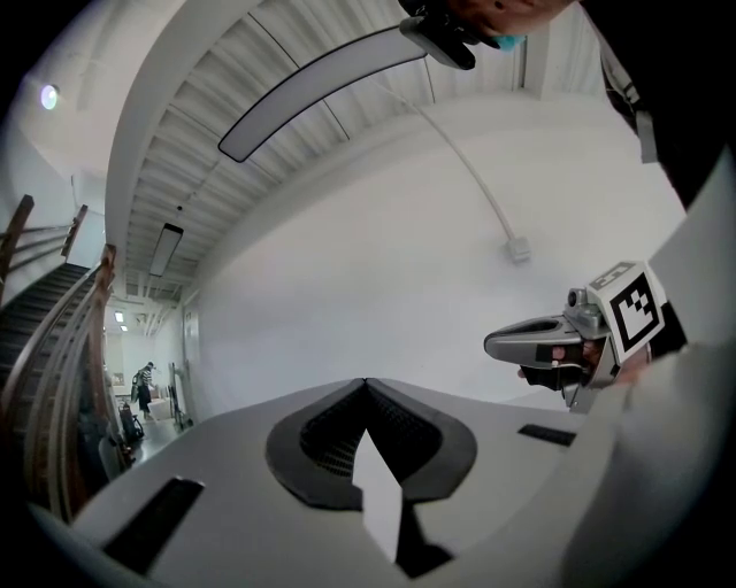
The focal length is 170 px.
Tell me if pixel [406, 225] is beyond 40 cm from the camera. Yes
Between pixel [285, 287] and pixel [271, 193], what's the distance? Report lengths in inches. 38.6
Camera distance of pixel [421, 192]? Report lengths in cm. 76.7
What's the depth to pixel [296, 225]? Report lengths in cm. 110.9
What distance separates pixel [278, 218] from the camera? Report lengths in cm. 121.5
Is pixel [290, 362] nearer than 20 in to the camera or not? No
